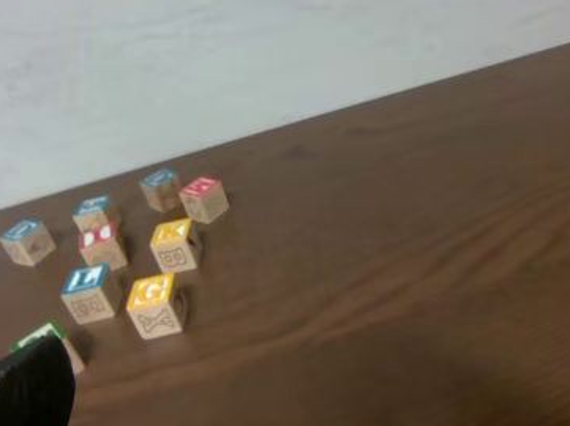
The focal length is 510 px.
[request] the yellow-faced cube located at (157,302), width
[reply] Looks like 39 millimeters.
